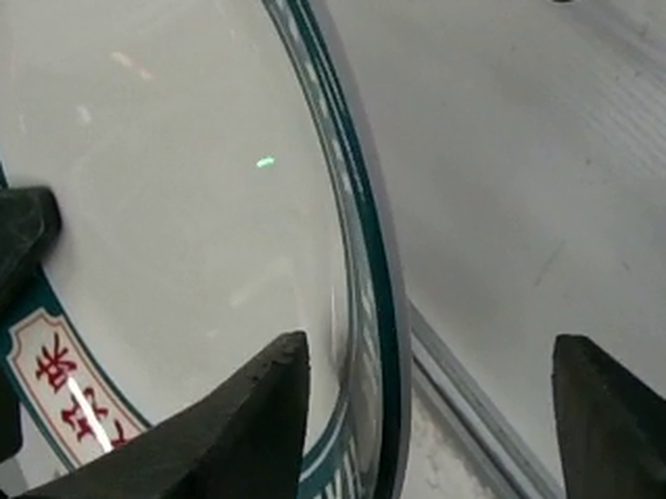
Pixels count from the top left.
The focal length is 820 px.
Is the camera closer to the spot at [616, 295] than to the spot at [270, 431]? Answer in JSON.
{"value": false}

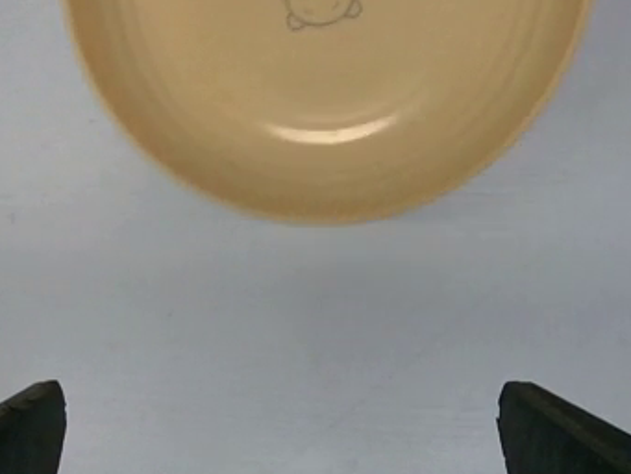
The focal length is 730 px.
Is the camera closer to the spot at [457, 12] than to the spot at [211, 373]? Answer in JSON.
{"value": true}

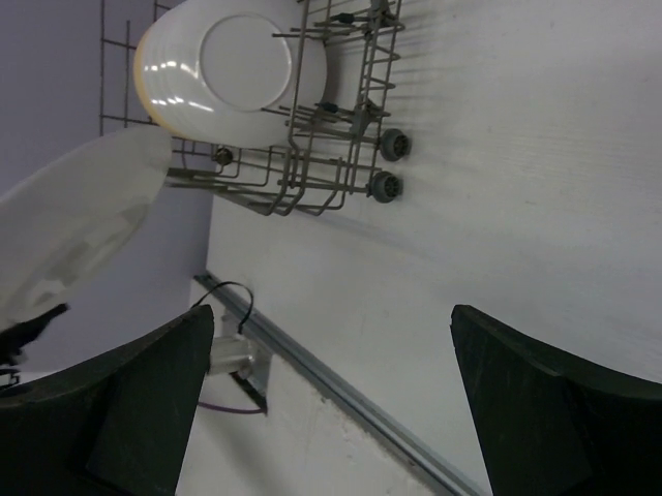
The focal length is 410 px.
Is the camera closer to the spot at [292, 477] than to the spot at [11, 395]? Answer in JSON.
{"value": false}

